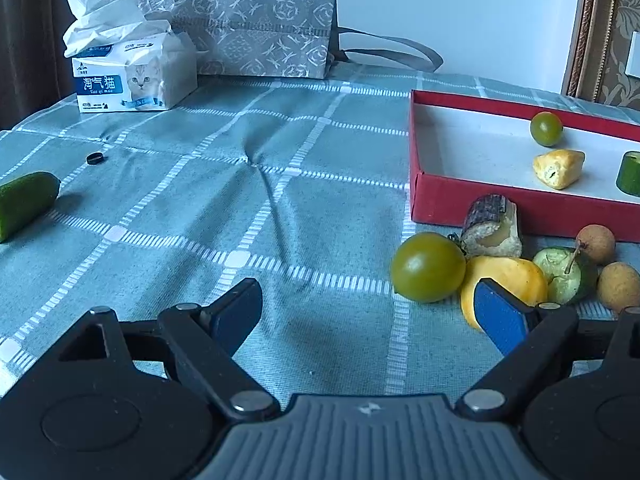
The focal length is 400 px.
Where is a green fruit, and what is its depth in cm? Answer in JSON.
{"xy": [427, 267], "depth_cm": 17.8}
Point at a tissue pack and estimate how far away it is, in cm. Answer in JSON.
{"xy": [148, 74], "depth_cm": 35.6}
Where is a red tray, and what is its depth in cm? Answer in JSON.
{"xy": [471, 148], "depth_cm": 34.9}
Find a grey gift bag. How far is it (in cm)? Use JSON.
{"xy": [245, 28], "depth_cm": 46.7}
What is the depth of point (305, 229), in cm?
23.1
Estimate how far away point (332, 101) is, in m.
0.43
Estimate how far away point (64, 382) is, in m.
0.05
